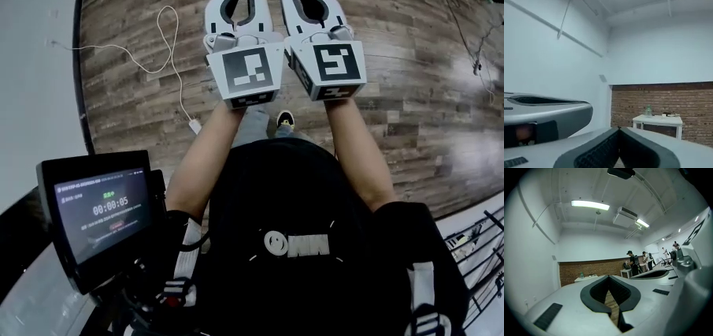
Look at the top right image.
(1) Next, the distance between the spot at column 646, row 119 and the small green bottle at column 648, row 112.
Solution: 0.5 feet
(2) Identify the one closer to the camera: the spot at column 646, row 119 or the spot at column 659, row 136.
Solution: the spot at column 659, row 136
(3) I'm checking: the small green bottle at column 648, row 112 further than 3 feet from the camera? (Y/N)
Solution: Y
